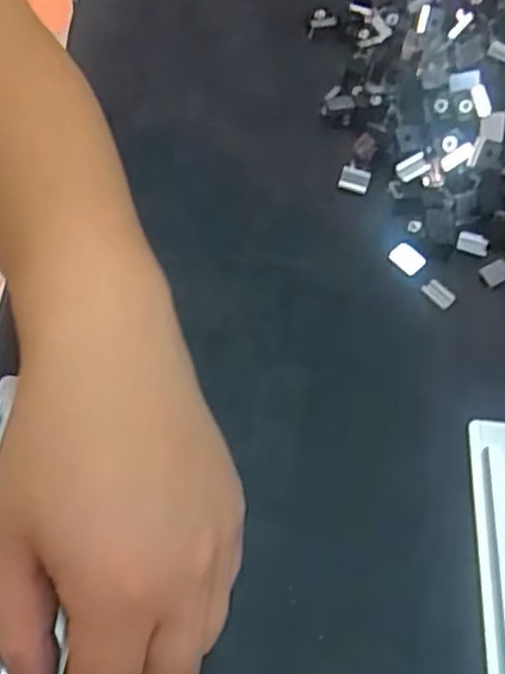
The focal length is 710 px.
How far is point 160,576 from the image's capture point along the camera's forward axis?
0.729 ft

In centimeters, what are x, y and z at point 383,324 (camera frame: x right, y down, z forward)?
(6.8, -0.6, 37.4)

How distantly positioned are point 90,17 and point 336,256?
241 millimetres

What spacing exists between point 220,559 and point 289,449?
9.3 cm

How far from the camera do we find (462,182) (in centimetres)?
40.2

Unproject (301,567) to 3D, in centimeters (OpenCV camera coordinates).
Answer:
(2.1, 10.1, 30.6)

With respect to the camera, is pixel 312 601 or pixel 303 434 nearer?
pixel 312 601

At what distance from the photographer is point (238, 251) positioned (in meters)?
0.391

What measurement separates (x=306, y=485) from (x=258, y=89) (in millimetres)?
262

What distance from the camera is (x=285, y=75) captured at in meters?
0.465

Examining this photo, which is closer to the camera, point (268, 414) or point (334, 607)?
point (334, 607)

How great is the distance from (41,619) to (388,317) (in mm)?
227

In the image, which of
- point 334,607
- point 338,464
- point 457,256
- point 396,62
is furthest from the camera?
point 396,62

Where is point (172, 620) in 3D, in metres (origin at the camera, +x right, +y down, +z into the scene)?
(-0.027, 0.095, 0.231)

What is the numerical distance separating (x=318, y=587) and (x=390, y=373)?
115mm

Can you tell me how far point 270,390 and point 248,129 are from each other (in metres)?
0.183

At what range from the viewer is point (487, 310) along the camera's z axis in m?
0.386

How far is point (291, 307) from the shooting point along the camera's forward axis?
1.227ft

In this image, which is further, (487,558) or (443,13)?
(443,13)

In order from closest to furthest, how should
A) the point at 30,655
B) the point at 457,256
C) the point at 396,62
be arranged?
1. the point at 30,655
2. the point at 457,256
3. the point at 396,62

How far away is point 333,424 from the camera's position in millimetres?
342

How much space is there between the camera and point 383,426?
0.347m

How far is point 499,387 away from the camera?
35.9 centimetres
